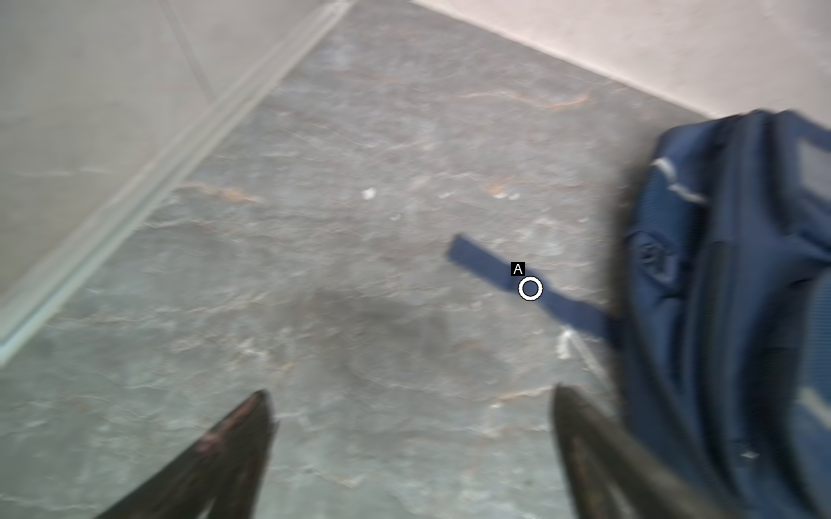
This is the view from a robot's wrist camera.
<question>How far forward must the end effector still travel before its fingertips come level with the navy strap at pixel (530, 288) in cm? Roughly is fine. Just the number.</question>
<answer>14</answer>
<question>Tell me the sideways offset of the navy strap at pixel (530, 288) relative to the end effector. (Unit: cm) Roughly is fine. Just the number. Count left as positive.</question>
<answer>-10</answer>
